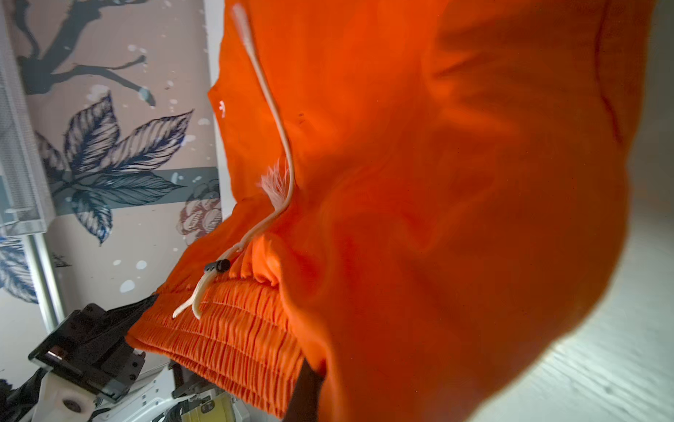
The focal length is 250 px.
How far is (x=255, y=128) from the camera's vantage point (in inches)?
12.64

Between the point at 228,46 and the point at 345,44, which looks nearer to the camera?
the point at 345,44

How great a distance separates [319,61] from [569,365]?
0.240m

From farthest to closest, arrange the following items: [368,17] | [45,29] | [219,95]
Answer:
[45,29] > [219,95] > [368,17]

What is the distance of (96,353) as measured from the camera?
26.1 cm

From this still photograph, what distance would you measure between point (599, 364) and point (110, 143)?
800 mm

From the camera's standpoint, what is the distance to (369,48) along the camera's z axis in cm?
16.5

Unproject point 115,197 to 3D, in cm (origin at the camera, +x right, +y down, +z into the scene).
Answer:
(-53.6, -3.2, 57.7)

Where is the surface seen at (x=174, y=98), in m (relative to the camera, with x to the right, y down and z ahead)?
(-0.408, -0.264, 0.599)

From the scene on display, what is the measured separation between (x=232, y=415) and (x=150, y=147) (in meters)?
0.772

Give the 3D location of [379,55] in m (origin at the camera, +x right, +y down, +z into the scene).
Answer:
(0.027, -0.095, 0.160)

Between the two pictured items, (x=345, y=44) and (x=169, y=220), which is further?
(x=169, y=220)

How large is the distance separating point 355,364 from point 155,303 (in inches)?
12.09

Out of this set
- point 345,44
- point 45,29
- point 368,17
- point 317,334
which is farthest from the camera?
point 45,29

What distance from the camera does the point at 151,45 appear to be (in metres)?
0.547

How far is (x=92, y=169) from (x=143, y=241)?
194 mm

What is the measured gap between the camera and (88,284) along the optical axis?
585mm

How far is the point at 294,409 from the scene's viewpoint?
0.061 m

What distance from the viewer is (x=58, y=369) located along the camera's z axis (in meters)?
0.250

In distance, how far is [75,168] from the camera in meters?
0.523

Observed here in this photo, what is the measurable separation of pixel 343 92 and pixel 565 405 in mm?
215

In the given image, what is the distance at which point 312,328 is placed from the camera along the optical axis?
82 mm

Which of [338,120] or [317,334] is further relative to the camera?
[338,120]
